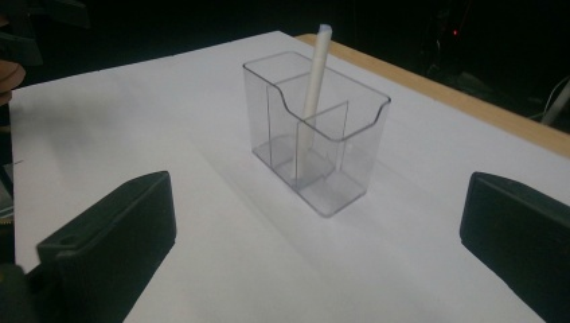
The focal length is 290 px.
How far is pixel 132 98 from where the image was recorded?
0.427m

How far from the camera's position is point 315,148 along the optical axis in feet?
0.745

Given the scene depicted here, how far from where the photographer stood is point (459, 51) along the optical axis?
71.72 inches

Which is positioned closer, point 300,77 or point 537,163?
point 300,77

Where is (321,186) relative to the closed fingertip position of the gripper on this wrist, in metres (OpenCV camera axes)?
(0.022, 0.014, 0.130)

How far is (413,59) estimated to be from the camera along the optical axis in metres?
1.524

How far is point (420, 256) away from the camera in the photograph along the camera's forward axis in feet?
0.770

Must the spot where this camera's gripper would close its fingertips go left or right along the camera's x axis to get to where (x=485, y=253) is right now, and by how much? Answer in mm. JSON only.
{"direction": "right", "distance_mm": 46}

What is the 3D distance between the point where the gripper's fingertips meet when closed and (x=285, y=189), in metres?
0.180

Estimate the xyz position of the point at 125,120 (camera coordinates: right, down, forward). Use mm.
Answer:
(-208, -53, 381)

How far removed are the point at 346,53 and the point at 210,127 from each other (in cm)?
38.5

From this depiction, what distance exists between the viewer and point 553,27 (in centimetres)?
138.2

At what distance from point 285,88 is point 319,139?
71mm

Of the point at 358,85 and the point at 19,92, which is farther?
the point at 19,92

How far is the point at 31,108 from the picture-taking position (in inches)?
15.81

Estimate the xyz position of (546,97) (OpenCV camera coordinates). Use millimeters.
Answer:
(1369, -332, 1517)

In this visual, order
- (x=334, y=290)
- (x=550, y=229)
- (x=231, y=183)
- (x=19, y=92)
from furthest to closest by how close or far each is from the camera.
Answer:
(x=19, y=92), (x=231, y=183), (x=334, y=290), (x=550, y=229)

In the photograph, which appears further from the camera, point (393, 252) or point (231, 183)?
point (231, 183)

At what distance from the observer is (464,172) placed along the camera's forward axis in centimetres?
31.3

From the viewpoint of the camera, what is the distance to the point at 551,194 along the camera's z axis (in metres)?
0.291

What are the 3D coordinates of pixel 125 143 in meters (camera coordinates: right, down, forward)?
(-0.188, -0.021, 0.344)

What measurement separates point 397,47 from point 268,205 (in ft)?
4.990

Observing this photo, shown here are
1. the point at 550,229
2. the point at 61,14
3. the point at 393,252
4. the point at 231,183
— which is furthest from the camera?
the point at 61,14

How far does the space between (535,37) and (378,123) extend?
1797mm

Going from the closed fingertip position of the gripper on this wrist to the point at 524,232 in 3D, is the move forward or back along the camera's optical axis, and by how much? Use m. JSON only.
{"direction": "back", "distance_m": 0.043}

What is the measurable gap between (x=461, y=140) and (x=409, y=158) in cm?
8.5

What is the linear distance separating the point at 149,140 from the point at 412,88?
1.372 ft
